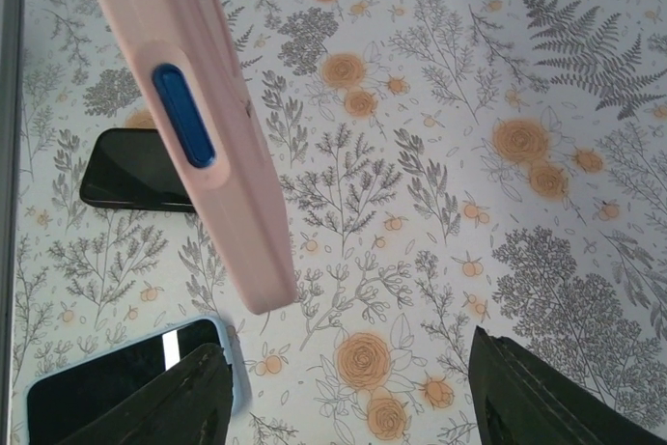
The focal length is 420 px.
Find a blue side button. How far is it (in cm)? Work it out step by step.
Location: (167, 77)
Endpoints: (162, 65), (207, 166)
Span in pixels = √((207 − 162)² + (166 − 65)²) = 111 px
Physical span ≈ 1.9 cm
Depth = focal length × physical span / span in pixels = 420 × 1.9 / 111 = 7.2 cm
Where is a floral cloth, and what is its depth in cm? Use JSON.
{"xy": [511, 121], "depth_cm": 35.7}
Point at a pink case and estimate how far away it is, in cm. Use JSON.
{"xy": [164, 14], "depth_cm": 6.6}
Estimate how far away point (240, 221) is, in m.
0.083
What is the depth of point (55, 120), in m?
0.401
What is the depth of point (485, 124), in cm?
35.7
